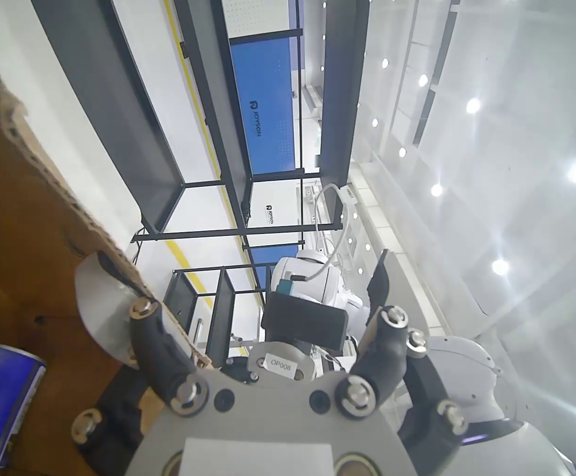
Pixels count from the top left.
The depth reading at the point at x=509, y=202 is 9.4ft.
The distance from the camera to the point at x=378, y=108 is 16.0ft.
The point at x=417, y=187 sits 14.9ft from the camera.
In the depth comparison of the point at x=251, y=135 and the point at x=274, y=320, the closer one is the point at x=274, y=320.
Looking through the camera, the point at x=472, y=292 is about 11.7ft away.
